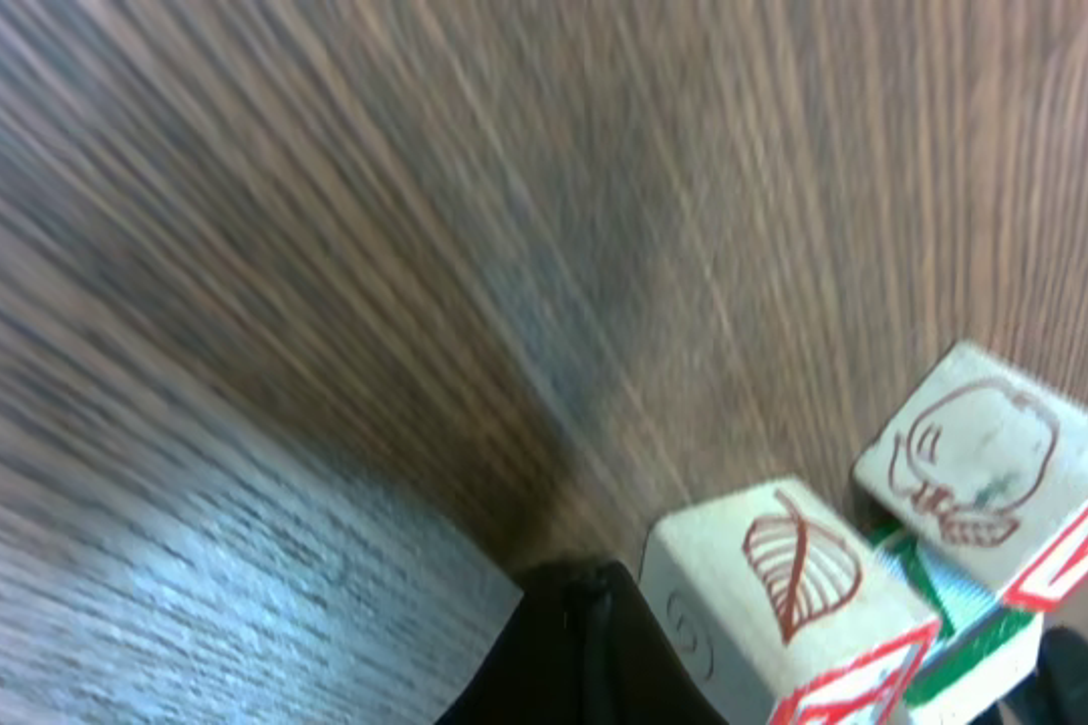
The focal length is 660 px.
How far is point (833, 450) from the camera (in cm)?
11.0
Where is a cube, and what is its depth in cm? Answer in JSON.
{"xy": [1016, 480], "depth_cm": 9.7}
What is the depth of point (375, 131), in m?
0.053
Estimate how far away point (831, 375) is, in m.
0.098
